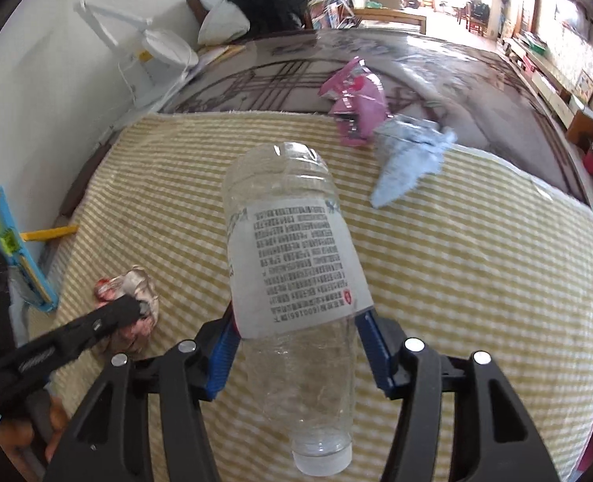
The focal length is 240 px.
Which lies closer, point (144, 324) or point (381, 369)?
point (381, 369)

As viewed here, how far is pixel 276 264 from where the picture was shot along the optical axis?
0.091 meters

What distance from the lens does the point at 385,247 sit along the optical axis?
0.161 m

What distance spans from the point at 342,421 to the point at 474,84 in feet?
1.452

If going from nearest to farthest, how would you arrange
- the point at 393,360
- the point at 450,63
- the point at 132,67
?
the point at 393,360 < the point at 450,63 < the point at 132,67

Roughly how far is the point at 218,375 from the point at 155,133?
38.0 centimetres

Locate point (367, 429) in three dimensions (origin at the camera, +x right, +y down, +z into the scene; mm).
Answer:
(42, 114, 110)

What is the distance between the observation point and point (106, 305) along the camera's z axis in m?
0.115

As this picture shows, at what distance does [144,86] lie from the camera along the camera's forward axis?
38.0 cm

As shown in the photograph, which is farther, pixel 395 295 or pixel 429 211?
pixel 429 211

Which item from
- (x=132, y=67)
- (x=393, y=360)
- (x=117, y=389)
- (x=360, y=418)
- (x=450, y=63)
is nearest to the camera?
(x=117, y=389)

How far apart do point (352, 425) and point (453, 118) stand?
0.999ft

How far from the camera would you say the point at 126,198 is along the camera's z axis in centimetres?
25.5

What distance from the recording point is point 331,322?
8.8cm

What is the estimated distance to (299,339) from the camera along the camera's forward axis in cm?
8.9

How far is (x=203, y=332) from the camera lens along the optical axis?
8.8cm

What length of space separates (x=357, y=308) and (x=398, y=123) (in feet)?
0.444

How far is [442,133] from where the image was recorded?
14.7cm

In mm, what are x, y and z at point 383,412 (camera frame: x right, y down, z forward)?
(52, 103, 113)

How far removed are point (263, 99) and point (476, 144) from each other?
0.887 ft

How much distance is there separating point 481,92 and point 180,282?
0.445 meters

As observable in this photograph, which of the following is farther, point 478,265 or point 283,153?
point 478,265

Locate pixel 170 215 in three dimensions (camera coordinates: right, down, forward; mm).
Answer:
(-126, -25, 220)
